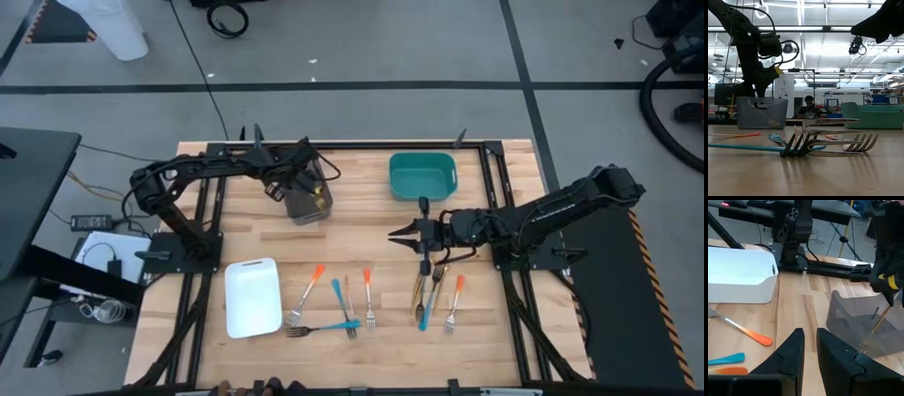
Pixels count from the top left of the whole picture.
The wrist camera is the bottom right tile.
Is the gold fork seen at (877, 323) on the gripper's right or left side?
right
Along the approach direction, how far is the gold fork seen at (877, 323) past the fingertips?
27.1cm
